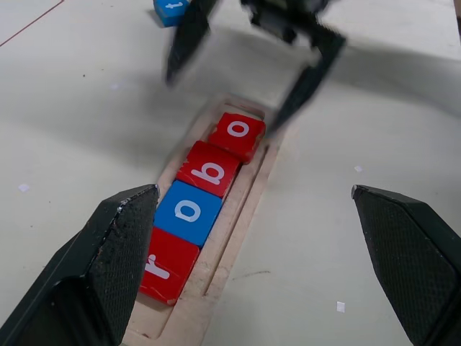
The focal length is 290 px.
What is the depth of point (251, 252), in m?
0.15
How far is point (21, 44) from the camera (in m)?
0.22
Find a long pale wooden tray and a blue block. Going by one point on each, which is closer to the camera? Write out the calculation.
Long pale wooden tray: pixel (157, 324), depth ~ 13.1 cm
Blue block: pixel (188, 210), depth ~ 15.8 cm
Depths: 13.1 < 15.8
Answer: long pale wooden tray
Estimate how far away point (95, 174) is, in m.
0.17
